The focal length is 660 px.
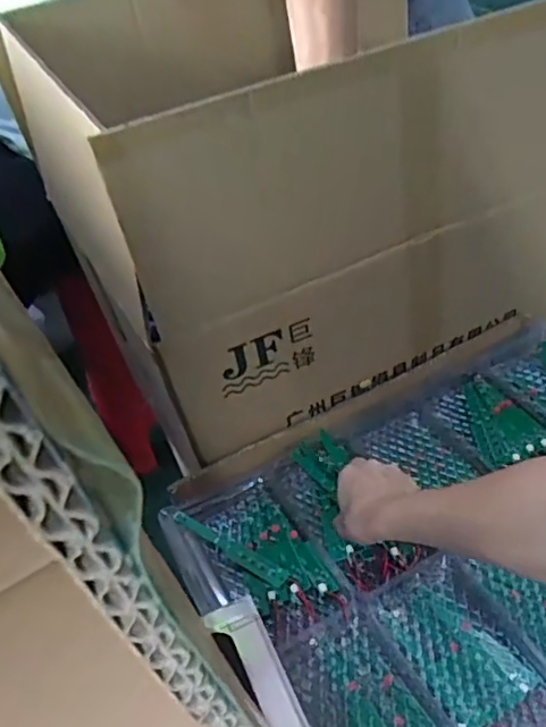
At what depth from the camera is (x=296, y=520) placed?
69.3 cm

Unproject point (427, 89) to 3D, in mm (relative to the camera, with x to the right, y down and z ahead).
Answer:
(144, -246, 630)

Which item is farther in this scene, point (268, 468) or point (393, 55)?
point (268, 468)

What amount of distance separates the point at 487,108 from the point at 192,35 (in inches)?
15.14

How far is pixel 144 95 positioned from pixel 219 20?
18.8cm

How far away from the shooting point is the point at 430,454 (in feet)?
2.412

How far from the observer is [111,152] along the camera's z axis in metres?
0.510

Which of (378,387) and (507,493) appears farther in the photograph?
(378,387)

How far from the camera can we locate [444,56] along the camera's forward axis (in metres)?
0.610

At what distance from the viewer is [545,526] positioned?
362 mm

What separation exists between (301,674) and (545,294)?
1.883ft

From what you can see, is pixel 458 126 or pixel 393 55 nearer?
pixel 393 55

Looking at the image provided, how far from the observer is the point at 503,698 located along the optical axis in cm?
52.3

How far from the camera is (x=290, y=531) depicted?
26.73 inches

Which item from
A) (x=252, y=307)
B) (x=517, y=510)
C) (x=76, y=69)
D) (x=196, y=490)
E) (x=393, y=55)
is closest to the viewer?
(x=517, y=510)

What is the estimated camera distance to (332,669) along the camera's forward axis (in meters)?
0.563

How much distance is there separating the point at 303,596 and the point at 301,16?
0.591 metres

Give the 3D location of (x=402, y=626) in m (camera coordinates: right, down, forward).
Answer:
(0.121, 0.249, 0.582)

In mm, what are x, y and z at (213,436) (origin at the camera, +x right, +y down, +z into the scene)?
(-62, 81, 720)

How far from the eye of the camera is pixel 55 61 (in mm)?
825

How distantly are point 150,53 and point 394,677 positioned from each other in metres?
0.744

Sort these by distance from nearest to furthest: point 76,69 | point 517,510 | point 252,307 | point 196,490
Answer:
point 517,510 < point 252,307 < point 196,490 < point 76,69

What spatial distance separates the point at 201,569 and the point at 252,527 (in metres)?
0.068
